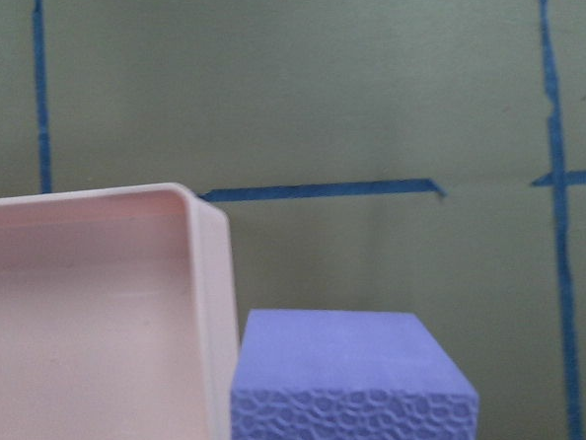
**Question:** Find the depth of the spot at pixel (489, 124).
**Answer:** 13.2 inches or so.

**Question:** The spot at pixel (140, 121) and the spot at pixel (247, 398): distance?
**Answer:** Close to 10.8 inches.

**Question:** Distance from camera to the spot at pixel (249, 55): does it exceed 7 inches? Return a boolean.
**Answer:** true

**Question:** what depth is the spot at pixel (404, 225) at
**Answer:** It's 13.5 inches away.

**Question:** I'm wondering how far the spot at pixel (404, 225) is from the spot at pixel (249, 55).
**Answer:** Around 7.1 inches, point to point.

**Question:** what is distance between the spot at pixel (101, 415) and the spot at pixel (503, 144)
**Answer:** 14.8 inches or so.

